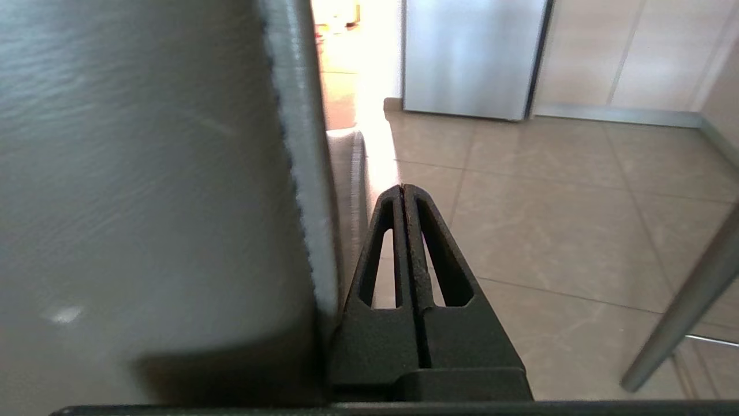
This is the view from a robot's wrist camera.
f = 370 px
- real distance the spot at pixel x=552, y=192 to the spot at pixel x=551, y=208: 0.4 feet
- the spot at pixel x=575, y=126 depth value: 6.1 feet
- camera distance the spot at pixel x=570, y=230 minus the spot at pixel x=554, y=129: -2.1 feet
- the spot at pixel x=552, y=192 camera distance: 4.6 feet
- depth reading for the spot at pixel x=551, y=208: 4.3 feet
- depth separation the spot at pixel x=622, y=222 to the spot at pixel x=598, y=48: 1.3 feet
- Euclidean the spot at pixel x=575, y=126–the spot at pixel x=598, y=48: 1.2 feet
